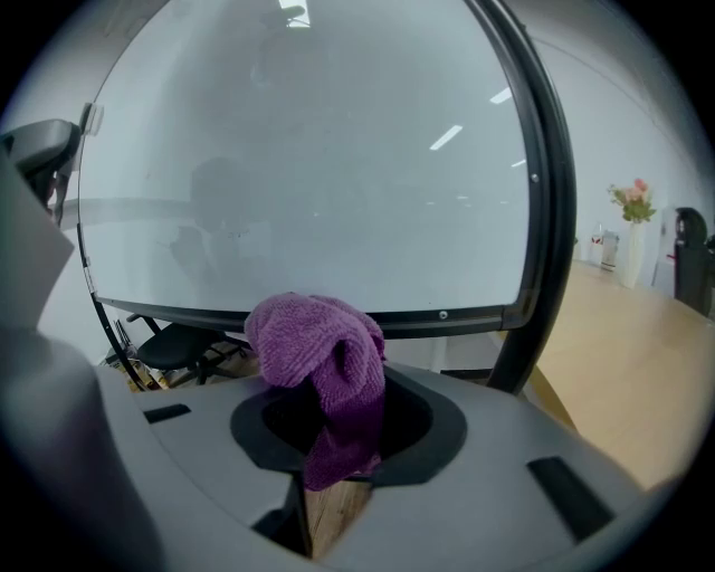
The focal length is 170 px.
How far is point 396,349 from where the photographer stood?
2.721ft

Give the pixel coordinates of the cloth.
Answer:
(317, 342)

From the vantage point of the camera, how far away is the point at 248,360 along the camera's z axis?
3.365ft

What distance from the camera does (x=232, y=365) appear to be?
3.115 ft

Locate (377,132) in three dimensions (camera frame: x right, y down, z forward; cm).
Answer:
(5.3, -31.1, 28.4)

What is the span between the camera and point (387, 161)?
0.967 ft

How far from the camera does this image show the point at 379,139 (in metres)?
0.29

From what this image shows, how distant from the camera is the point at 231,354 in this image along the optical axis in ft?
3.38

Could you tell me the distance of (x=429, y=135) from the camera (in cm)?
27.2

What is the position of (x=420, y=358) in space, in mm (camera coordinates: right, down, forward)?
(368, 419, 812)

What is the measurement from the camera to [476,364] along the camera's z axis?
0.71 meters
